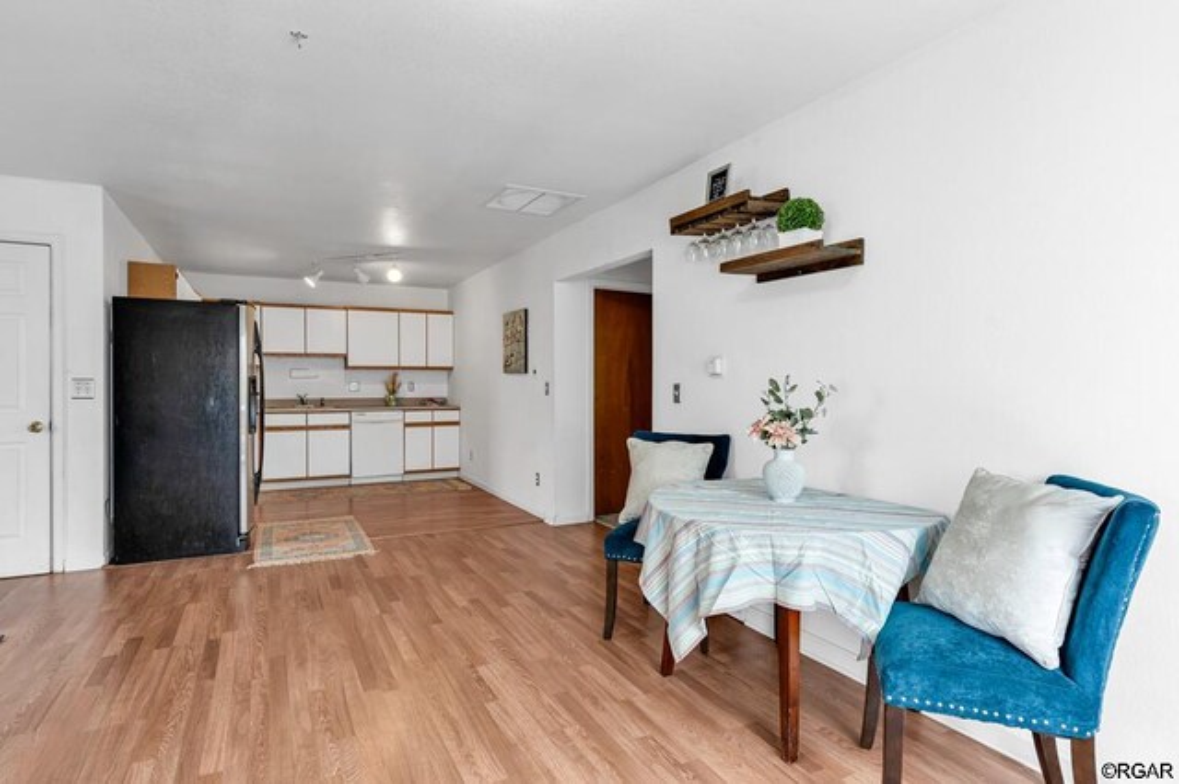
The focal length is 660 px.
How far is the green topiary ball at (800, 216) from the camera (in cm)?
273.8
